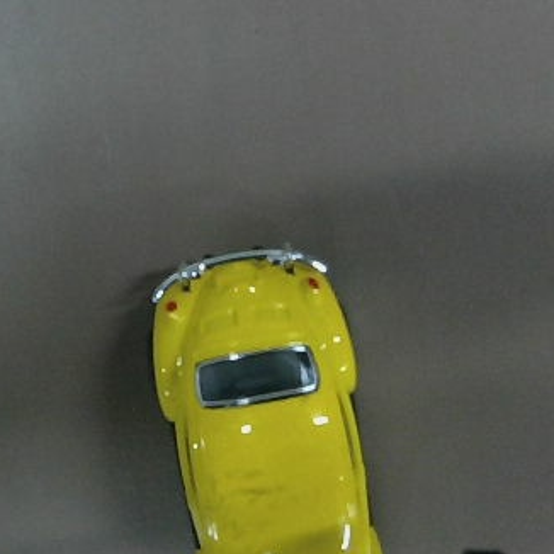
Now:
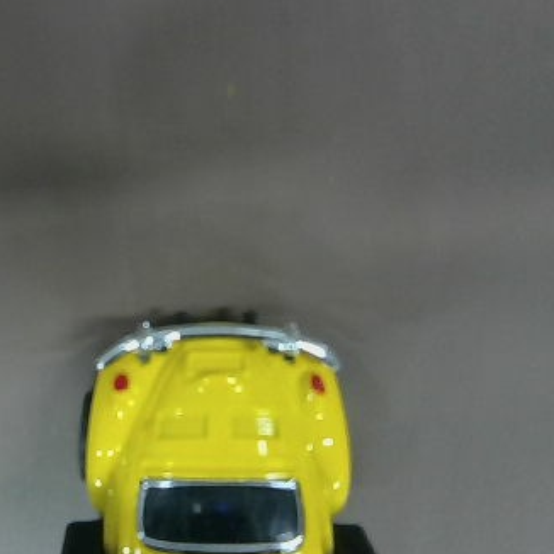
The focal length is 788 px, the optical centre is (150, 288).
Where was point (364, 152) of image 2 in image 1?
[378, 277]
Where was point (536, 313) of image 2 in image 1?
[516, 380]
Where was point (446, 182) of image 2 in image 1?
[436, 293]
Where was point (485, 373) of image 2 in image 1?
[488, 428]
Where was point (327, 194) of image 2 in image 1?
[356, 307]
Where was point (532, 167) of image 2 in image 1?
[492, 278]
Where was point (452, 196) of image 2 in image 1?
[442, 302]
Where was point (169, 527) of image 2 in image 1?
moved
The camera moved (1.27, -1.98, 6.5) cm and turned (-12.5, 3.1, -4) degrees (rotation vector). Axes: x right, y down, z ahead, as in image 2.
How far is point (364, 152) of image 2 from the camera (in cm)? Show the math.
Same point in image 1: (378, 277)
Lens distortion: small
Corrected for the turn = (378, 277) rotated by (12.5, -3.1, 4) degrees = (344, 118)
Shift in y = 118 - 152 = -34 px
Pixels from centre = 118 - 288 = -170 px
Depth = (focal length · move down - pixels from centre · move ahead) / shift = (788 · (-1.98) - (-170) · 6.5) / (-34) = (-1560.24 - (-1105)) / (-34) = -455.24 / (-34) = 13.4 cm
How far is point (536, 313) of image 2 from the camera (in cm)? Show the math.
Same point in image 1: (516, 380)
Lens distortion: small
Corrected for the turn = (516, 380) rotated by (12.5, -3.1, 4) degrees = (463, 231)
Shift in y = 231 - 313 = -82 px
Pixels from centre = 231 - 288 = -57 px
Depth = (focal length · move down - pixels from centre · move ahead) / shift = (788 · (-1.98) - (-57) · 6.5) / (-82) = (-1560.24 - (-370.5)) / (-82) = -1189.74 / (-82) = 14.5 cm
